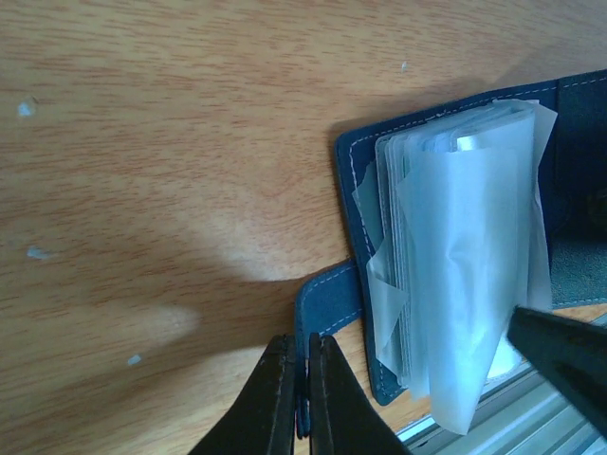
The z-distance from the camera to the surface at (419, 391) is 12.6 cm.
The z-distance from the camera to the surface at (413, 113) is 12.3 cm.
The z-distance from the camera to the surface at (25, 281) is 7.7 cm.
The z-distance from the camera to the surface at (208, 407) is 10.5 cm.
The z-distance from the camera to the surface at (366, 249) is 11.9 cm.
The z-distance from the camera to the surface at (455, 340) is 11.2 cm.
